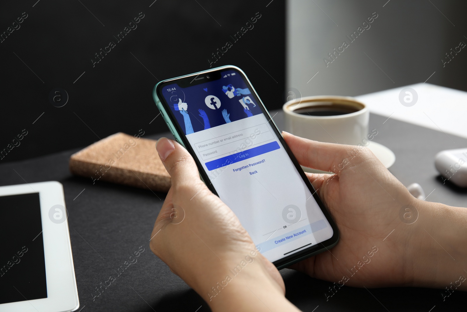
I'd like the distance from the camera to the smartphone at pixel 246,162.
(a) 41.8 centimeters (b) 67.8 centimeters (c) 15.9 centimeters (d) 25.8 centimeters
Answer:
(a)
Planning a pinch grasp on the smartphone at pixel 246,162: how wide is it?
(a) 6.5 centimeters (b) 2.4 centimeters (c) 10.6 centimeters (d) 4.0 centimeters
Answer:
(a)
Along its longest axis, how long is the smartphone at pixel 246,162?
(a) 9.0 centimeters (b) 15.9 centimeters
Answer:
(b)
